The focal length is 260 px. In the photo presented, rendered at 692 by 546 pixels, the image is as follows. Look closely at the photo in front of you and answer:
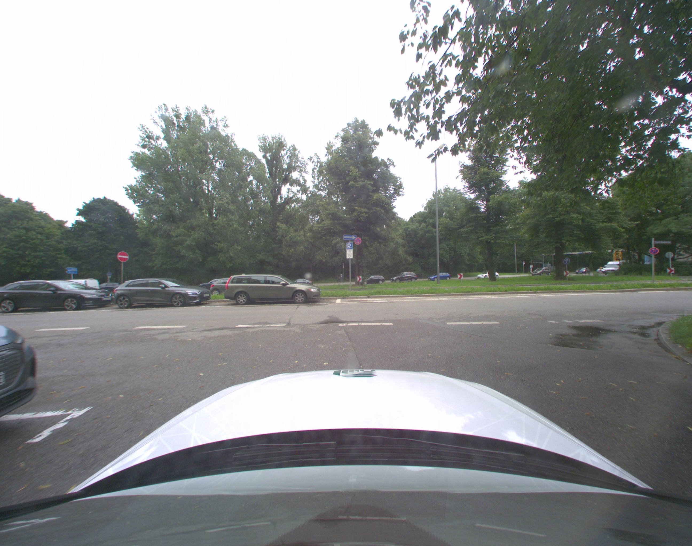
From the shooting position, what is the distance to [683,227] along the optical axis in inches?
1077

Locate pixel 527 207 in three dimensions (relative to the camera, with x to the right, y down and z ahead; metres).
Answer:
(3.74, -1.33, 5.49)

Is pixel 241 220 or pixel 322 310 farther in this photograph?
pixel 241 220

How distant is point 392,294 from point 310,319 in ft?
24.8

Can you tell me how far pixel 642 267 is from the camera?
114ft

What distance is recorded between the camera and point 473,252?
5618 centimetres

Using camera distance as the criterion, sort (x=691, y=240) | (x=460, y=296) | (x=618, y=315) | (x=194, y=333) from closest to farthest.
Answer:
(x=194, y=333) < (x=618, y=315) < (x=460, y=296) < (x=691, y=240)

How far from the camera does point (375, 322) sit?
799 cm

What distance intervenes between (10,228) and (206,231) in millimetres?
26643

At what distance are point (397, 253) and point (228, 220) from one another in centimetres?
3032

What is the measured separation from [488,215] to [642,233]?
74.4 ft

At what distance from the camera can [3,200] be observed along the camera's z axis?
4649cm

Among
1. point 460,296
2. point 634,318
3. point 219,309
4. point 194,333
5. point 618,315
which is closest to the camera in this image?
point 194,333

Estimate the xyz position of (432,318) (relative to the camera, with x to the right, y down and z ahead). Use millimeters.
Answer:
(2624, 1499, 8332)

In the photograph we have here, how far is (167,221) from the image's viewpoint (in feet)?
143

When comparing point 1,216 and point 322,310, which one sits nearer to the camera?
point 322,310

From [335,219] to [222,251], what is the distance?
32.3m

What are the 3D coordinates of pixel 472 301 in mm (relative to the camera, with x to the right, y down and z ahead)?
(5880, 1453, 12476)

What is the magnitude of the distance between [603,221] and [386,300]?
24.6m

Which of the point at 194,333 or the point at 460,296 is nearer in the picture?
the point at 194,333

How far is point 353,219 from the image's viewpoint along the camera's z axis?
24333mm

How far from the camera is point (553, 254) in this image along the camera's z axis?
31031 mm

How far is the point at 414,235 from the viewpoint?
55476 millimetres
